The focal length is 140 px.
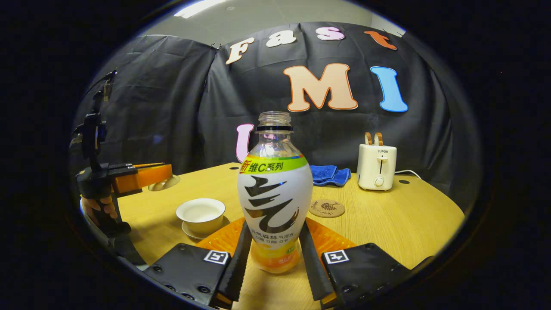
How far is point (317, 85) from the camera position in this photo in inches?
24.41

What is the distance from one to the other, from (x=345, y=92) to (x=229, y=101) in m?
0.731

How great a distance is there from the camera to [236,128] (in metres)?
0.860

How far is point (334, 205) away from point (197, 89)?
48.43 inches

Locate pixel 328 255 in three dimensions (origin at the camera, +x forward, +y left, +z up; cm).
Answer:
(6.3, -3.3, -7.1)

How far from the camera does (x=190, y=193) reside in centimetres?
44.7

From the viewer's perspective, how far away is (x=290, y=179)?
8.5 cm

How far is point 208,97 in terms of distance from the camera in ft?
2.817

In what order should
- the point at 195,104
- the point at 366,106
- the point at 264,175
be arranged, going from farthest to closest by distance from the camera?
1. the point at 195,104
2. the point at 366,106
3. the point at 264,175

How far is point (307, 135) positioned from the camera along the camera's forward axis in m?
0.713

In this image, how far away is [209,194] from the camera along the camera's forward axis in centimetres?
44.5

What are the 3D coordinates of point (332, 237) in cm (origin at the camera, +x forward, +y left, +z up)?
(9.3, -4.6, -7.5)

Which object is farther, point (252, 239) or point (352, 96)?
point (352, 96)

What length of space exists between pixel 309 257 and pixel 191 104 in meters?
1.201

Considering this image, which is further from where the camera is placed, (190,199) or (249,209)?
(190,199)

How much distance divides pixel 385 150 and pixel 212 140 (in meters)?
0.983

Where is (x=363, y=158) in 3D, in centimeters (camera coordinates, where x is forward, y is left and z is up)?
(40.2, -29.2, -0.1)

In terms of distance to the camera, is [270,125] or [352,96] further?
[352,96]

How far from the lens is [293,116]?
0.723 metres

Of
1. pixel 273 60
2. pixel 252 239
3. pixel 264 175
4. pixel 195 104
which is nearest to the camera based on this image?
pixel 264 175

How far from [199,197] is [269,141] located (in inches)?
17.85

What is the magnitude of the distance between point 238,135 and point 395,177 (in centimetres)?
93.5

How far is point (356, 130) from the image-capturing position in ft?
1.933
